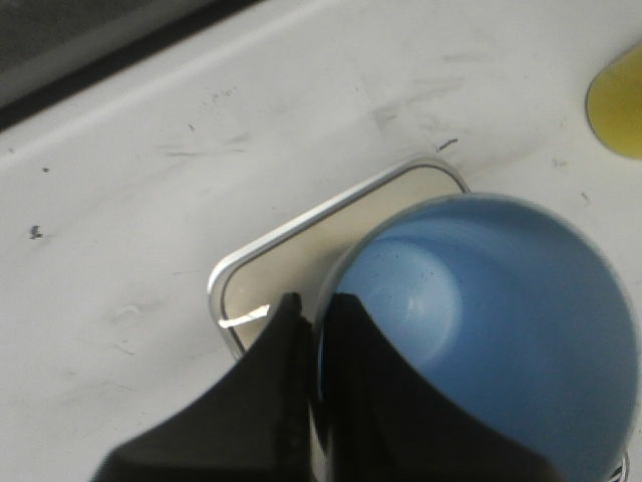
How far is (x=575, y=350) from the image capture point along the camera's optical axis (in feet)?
0.516

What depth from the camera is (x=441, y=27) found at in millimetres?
306

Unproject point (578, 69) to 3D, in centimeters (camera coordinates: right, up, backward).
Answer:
(15.9, 9.2, -30.7)

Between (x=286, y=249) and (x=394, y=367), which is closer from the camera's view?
(x=394, y=367)

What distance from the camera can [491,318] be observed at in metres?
0.176

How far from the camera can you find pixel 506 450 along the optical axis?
0.207 feet

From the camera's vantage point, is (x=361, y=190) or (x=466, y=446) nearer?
(x=466, y=446)

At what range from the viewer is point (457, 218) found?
0.172 metres

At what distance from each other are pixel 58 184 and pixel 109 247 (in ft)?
0.151

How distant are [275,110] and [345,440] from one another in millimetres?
234

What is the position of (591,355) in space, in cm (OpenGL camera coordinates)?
(8.4, -4.3, -15.4)

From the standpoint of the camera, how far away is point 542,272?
0.168m

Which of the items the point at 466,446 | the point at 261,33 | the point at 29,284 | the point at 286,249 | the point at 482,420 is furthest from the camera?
the point at 261,33

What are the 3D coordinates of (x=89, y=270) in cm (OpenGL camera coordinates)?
(-12.6, -2.8, -26.9)

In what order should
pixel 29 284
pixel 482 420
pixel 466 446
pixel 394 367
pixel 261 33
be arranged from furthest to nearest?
pixel 261 33
pixel 29 284
pixel 482 420
pixel 394 367
pixel 466 446

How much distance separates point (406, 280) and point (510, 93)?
0.569ft

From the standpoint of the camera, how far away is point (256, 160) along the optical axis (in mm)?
283

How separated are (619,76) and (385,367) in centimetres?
26.4

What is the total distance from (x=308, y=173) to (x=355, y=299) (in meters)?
0.171

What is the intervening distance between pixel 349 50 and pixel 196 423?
26.8 cm

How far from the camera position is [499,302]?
0.175 meters

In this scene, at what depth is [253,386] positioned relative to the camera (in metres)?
0.079

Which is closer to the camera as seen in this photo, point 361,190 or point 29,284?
point 361,190
